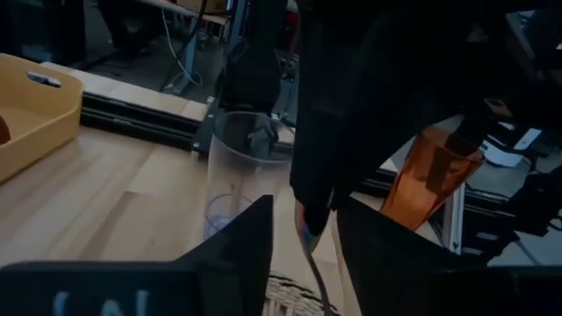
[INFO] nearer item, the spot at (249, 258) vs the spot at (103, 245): spot at (249, 258)
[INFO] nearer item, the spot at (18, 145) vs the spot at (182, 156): spot at (18, 145)
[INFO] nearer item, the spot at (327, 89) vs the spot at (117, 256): spot at (327, 89)
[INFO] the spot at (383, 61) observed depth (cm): 8
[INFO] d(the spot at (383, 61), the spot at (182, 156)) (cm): 40
